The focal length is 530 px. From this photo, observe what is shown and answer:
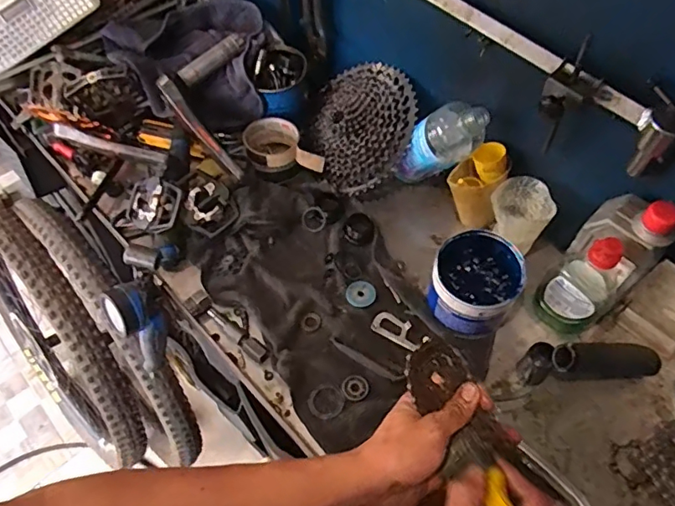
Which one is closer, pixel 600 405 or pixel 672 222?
pixel 672 222

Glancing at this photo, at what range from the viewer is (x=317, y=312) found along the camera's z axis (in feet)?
2.166

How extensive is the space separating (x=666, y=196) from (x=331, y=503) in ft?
1.464

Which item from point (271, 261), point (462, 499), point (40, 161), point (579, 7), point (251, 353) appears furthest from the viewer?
point (40, 161)

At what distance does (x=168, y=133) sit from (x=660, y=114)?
646 mm

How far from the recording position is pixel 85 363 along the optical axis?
96.8 centimetres

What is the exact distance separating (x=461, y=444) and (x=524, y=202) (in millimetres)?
341

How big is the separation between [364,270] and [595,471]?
34.7 centimetres

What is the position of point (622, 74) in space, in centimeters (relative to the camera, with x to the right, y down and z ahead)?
(26.9, -16.9, 49.8)

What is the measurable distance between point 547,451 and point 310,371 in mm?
277

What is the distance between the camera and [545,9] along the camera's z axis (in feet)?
1.747

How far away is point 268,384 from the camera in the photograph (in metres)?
0.615

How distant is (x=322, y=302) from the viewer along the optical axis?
2.194 feet

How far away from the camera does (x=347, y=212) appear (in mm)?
741

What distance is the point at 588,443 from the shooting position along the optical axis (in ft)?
1.891

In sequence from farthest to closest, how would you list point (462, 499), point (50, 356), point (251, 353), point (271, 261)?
point (50, 356) → point (271, 261) → point (251, 353) → point (462, 499)

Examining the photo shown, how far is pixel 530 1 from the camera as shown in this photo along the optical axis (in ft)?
1.768

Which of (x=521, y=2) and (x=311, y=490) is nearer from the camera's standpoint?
(x=311, y=490)

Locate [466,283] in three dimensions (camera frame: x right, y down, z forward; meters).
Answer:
(0.160, 0.038, 0.654)

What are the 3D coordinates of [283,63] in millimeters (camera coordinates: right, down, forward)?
(-81, -283, 790)

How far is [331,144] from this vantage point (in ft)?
2.455

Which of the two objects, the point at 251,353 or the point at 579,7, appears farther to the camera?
the point at 251,353

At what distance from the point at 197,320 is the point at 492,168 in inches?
16.41
